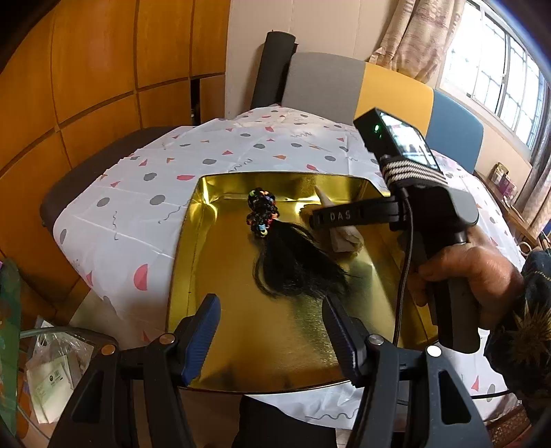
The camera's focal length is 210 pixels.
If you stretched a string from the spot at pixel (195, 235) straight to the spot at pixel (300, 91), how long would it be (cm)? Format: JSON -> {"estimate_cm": 99.2}
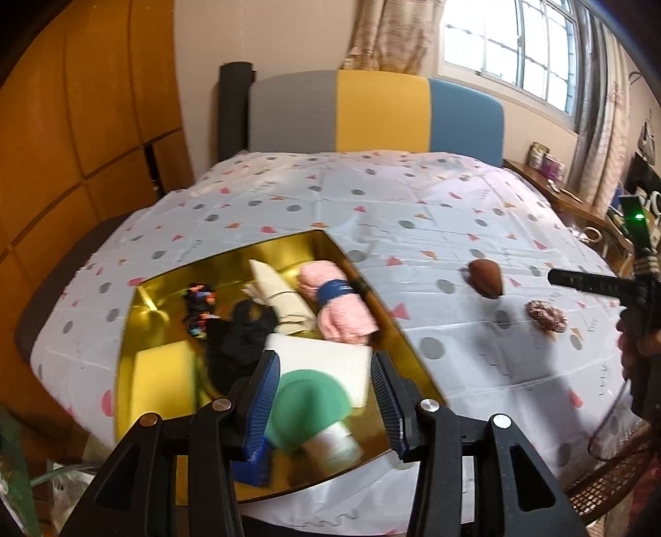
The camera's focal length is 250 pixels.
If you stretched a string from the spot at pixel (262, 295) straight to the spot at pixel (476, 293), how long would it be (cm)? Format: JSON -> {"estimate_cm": 29.4}
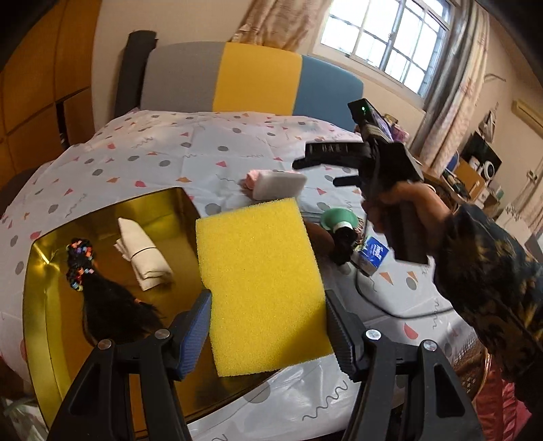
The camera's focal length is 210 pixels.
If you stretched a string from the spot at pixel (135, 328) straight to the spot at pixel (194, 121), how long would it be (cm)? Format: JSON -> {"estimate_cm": 66.1}
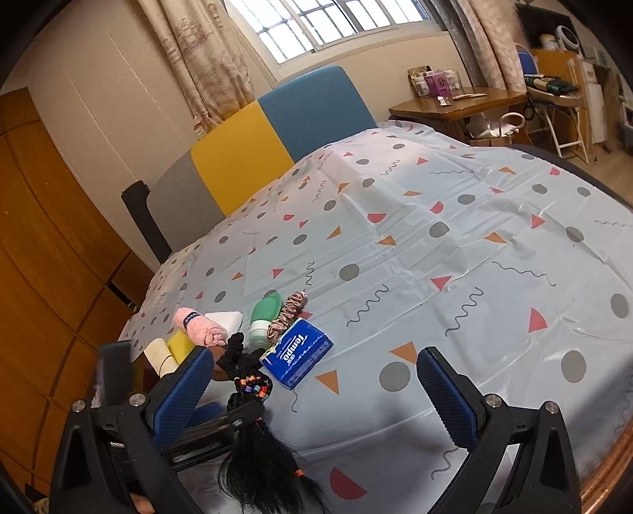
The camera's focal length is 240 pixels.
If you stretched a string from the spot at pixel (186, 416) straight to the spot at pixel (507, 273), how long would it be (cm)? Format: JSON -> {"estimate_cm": 30.4}
